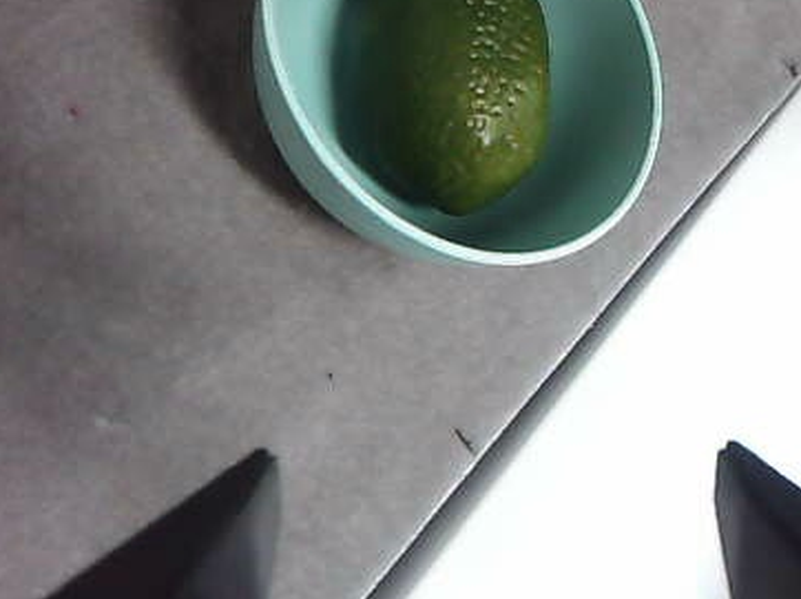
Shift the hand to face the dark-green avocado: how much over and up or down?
left by 1.4 cm, up by 1.8 cm

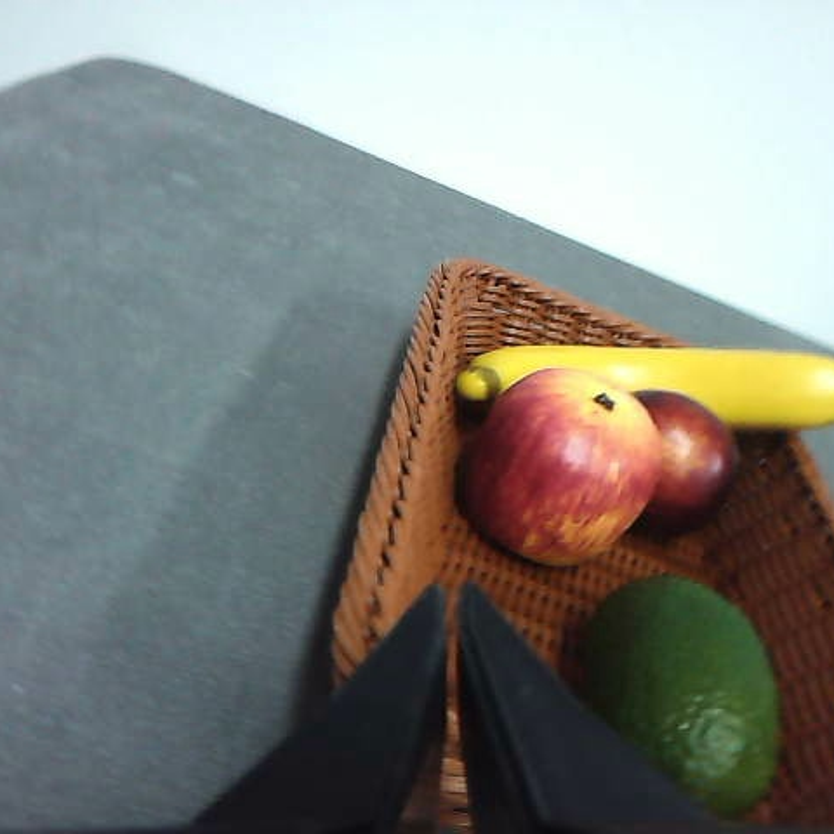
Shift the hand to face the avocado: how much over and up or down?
right by 6.4 cm, down by 7.7 cm

